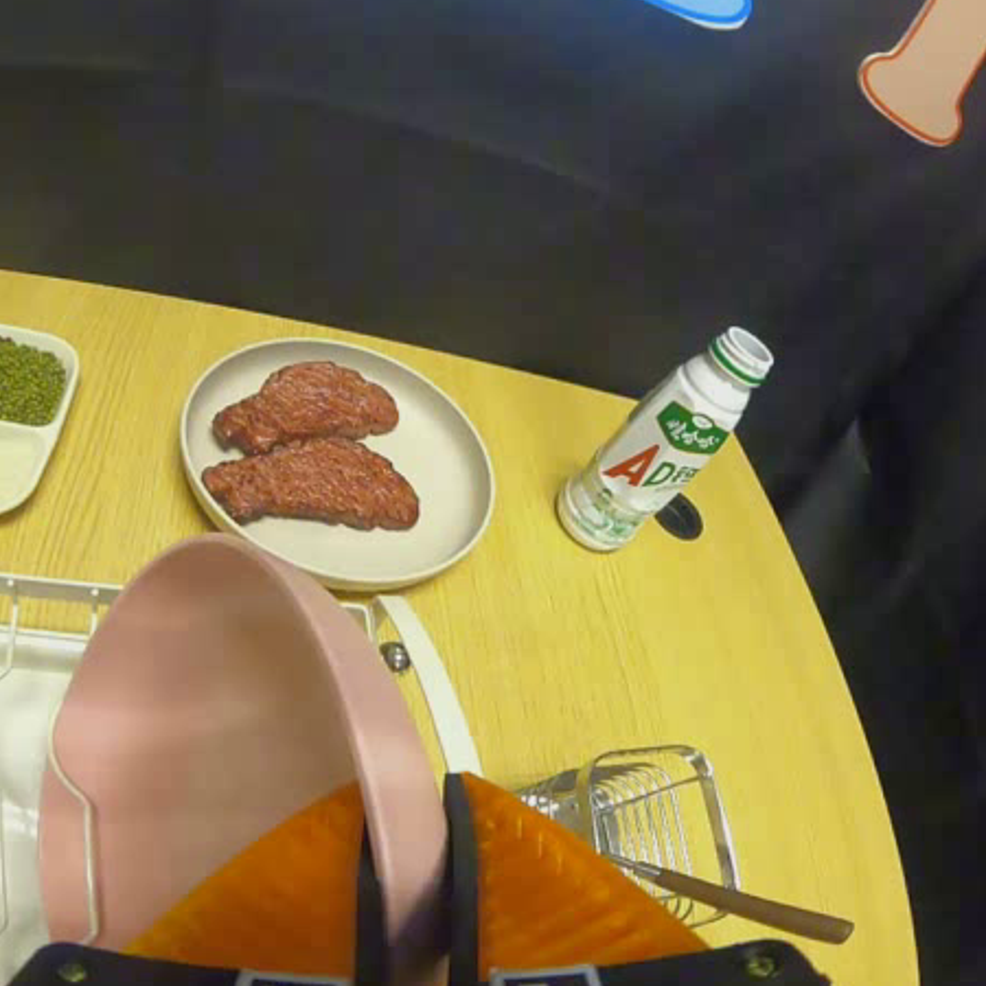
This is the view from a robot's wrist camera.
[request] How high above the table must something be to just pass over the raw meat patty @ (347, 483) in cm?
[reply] Its top is 2.1 centimeters up.
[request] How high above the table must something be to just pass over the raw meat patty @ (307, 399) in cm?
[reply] It reaches 2.4 centimeters.
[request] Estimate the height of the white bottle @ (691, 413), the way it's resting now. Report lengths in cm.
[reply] It's 18.6 centimeters tall.
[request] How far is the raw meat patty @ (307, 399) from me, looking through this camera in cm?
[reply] Maybe 45.4 centimeters.
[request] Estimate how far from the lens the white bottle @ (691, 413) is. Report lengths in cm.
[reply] Its depth is about 38.8 centimeters.
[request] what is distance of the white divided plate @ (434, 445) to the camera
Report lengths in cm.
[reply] Depth: 48.4 centimeters.
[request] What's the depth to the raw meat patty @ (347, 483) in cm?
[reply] 42.4 centimeters, roughly.
